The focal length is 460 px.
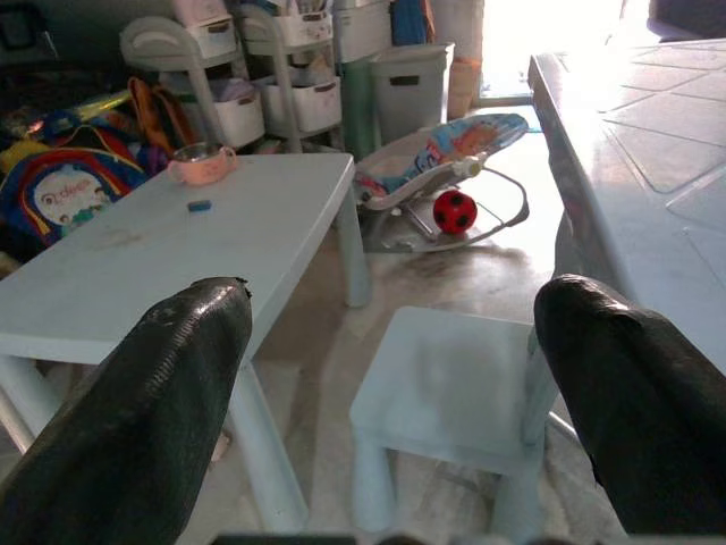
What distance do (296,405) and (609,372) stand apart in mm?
1068

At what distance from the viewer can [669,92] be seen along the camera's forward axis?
1.464 feet

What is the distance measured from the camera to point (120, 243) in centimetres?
87.1

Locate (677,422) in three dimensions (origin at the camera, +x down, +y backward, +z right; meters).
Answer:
(0.020, -0.061, 0.042)

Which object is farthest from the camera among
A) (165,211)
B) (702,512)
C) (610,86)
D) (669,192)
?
(165,211)

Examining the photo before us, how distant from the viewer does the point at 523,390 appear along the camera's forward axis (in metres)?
0.698

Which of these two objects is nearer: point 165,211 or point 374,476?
point 374,476

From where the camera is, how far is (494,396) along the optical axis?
69.7 cm

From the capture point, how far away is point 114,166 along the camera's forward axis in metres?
1.193

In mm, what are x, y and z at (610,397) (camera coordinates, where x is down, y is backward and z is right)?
(20, -74, 40)

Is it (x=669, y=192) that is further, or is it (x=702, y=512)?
(x=669, y=192)

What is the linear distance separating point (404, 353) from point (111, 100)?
3.617ft

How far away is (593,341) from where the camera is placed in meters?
0.079

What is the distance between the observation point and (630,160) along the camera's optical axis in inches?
11.90

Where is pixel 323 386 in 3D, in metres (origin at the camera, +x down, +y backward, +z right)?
(0.282, -1.123, -0.102)

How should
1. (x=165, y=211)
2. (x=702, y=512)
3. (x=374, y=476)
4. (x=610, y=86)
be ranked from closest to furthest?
(x=702, y=512) < (x=610, y=86) < (x=374, y=476) < (x=165, y=211)

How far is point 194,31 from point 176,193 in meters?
0.685

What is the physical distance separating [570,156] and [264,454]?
61.4 centimetres

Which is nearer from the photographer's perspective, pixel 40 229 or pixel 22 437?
pixel 22 437

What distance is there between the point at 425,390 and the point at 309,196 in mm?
469

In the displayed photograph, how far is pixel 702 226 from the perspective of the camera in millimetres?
224

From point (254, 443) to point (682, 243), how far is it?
25.35 inches

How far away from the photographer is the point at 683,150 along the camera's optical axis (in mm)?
313
